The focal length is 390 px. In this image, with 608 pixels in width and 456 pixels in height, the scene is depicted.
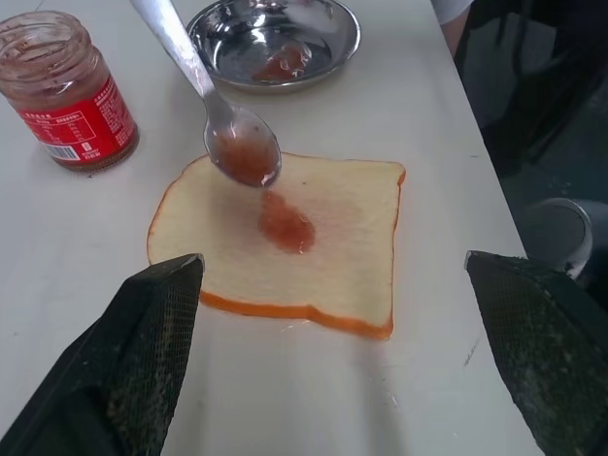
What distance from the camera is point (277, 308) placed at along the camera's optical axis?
0.618 ft

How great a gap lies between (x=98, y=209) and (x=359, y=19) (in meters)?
0.270

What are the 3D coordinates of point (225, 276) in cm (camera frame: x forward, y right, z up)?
(19.6, -4.0, -2.5)

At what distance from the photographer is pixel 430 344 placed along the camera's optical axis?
17.9 cm

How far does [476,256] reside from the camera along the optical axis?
99 millimetres

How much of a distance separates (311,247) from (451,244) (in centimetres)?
7.7

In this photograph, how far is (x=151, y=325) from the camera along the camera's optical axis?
6.8 centimetres

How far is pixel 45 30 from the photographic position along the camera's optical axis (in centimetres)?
20.9

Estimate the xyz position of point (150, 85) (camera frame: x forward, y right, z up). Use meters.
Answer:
(0.301, -0.121, 0.112)

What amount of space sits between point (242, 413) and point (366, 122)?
19.8cm

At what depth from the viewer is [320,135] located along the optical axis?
0.857 ft

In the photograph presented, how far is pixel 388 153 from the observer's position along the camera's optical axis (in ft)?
0.817

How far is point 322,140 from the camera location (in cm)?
25.9

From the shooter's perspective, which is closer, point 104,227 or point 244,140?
point 244,140

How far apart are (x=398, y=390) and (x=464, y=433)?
3.1cm

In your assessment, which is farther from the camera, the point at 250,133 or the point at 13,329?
the point at 13,329

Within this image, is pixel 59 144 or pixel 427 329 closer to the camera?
pixel 427 329

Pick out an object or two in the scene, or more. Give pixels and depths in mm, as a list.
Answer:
- spoon (226, 131): 162 mm
- round steel dish (276, 40): 324 mm
